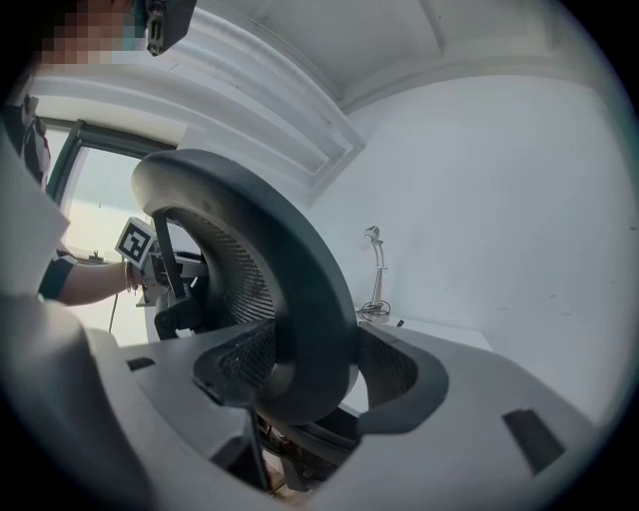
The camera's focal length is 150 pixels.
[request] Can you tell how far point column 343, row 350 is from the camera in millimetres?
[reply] Somewhere near 80 mm.
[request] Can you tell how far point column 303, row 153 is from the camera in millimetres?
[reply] Somewhere near 1153 mm.
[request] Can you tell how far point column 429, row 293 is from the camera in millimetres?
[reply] Somewhere near 599 mm.
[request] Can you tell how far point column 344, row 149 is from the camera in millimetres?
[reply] Somewhere near 1093 mm.
